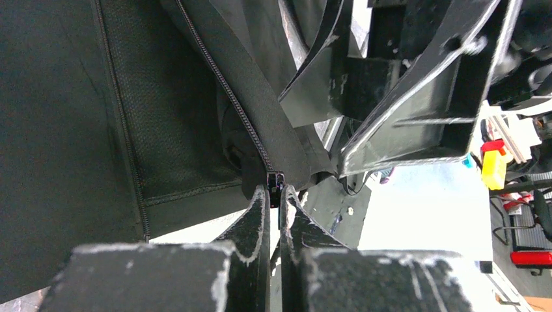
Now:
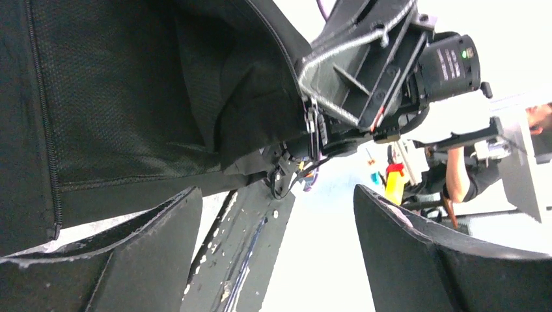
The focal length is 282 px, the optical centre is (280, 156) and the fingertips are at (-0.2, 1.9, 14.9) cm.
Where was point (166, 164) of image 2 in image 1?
[233, 172]
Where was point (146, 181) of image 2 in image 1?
[218, 189]
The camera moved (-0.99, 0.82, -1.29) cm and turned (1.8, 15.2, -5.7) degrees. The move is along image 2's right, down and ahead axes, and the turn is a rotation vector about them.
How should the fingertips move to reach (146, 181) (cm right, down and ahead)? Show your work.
Same point in image 1: (218, 189)
Lens distortion: small
Without the rotation = (218, 189) rotated by (-1.8, -15.2, 5.7) degrees = (128, 191)
Disparity in x = 128 - 146 = -18 px
Pixels from centre = 128 - 280 = -152 px
Depth = (focal length * move right - pixels from centre * move ahead) / disparity = (282 * (-0.99) - (-152) * (-1.29)) / (-18) = (-279.18 - 196.08) / (-18) = -475.26 / (-18) = 26.4 cm
Right of the camera = (x - centre x) * depth / focal length = (146 - 280) * 26.4 / 282 = -12.5 cm
Down from the camera = (y - centre y) * depth / focal length = (181 - 156) * 26.4 / 282 = 2.3 cm
From the fingertips = (right, down, depth) - fingertips = (-12.5, 2.3, 26.4) - (-0.2, 1.9, 14.9) = (-12.3, 0.4, 11.5) cm
If I closed now, would that point be between the fingertips? no
